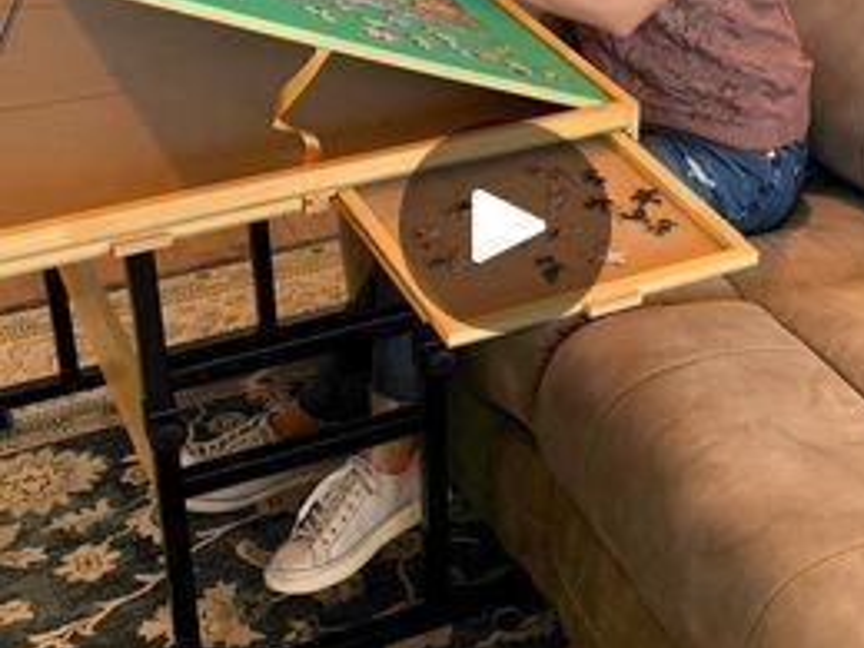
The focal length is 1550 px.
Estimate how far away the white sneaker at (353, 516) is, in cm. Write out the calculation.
Opposite edges: (265, 582), (420, 460)
Physical size parallel to the image plane: about 24.0 cm
Apparent size = sqrt((420 - 265)^2 + (582 - 460)^2) = 197 px
Distance = focal length * physical size / apparent size = 1550 * 24.0 / 197 = 188.8 cm
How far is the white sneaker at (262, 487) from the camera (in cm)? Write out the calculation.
Opposite edges: (181, 451), (313, 426)
Physical size parallel to the image plane: about 18.5 cm
Apparent size = sqrt((313 - 181)^2 + (451 - 426)^2) = 134 px
Distance = focal length * physical size / apparent size = 1550 * 18.5 / 134 = 214.0 cm
